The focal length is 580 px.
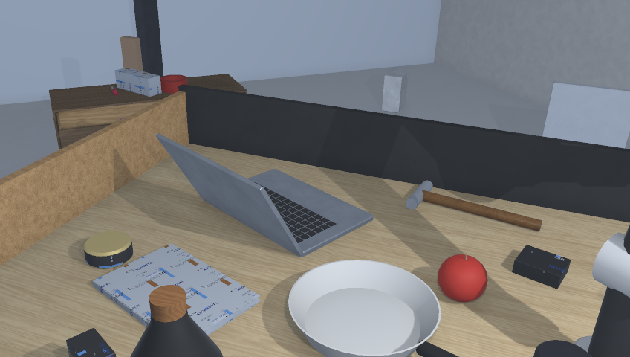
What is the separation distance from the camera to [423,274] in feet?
3.476

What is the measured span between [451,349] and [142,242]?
0.618 metres

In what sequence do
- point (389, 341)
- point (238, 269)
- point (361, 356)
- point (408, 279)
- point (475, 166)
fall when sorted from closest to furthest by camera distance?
point (361, 356) < point (389, 341) < point (408, 279) < point (238, 269) < point (475, 166)

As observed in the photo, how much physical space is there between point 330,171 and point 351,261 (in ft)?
1.544

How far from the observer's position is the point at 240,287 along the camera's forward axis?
0.988 metres

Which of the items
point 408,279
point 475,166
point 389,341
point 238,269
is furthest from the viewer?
point 475,166

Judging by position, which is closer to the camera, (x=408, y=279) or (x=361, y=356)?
(x=361, y=356)

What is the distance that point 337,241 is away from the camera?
1.155 meters

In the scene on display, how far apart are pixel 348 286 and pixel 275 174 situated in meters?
0.466

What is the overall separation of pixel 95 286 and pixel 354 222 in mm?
517

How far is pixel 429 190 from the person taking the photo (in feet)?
4.392

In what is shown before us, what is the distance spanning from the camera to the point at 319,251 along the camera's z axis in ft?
3.671

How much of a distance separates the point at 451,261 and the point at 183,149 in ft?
1.747

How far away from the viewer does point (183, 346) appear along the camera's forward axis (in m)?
0.484

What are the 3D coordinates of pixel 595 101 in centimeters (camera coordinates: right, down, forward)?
(126.4, -34.6, 259.1)

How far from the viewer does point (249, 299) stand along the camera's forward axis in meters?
0.959

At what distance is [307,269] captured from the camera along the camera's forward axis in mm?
1064

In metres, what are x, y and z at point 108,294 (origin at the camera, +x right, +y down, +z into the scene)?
(-0.348, 0.194, 0.966)

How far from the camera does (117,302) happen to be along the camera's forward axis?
953 mm

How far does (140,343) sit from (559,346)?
20.70 inches

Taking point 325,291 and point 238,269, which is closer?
point 325,291

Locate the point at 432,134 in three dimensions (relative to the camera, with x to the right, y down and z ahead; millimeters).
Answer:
(274, -103, 1337)
